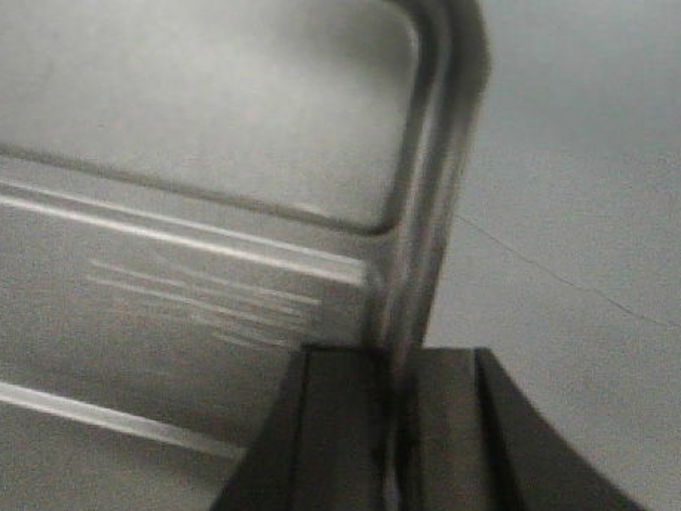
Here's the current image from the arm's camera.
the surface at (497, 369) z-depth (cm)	10
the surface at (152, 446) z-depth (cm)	14
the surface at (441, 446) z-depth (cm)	9
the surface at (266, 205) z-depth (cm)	12
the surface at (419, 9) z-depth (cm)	10
